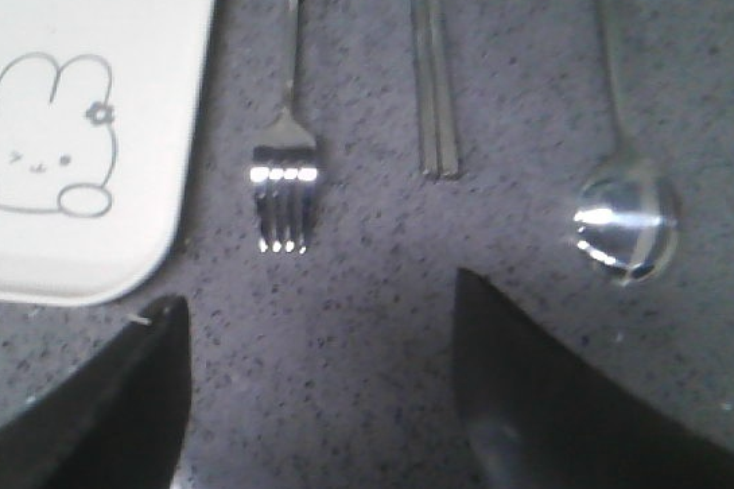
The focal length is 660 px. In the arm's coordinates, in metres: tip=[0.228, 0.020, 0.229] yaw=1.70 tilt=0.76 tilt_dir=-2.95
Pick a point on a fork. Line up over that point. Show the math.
Fork: at (284, 173)
Going straight down, the gripper lands at: (351, 390)
Offset right in the image ≈ -0.023 m
Offset up in the image ≈ 0.080 m
Image right, in the arm's axes = (cos(yaw), sin(yaw)) = (cos(1.70), sin(1.70)) = (-0.129, 0.992)
Image up, in the arm's axes = (-sin(yaw), cos(yaw)) = (-0.992, -0.129)
Move = offset right * image right + offset up * image up = -0.023 * (-0.129, 0.992) + 0.080 * (-0.992, -0.129) = (-0.076, -0.033) m
New position = tip + move = (0.228, 0.020) + (-0.076, -0.033) = (0.152, -0.013) m
Distance to move = sqrt((-0.076)^2 + (-0.033)^2) = 0.083 m
Already lined up (within 0.02 m)? 0.083 >= 0.02, so no
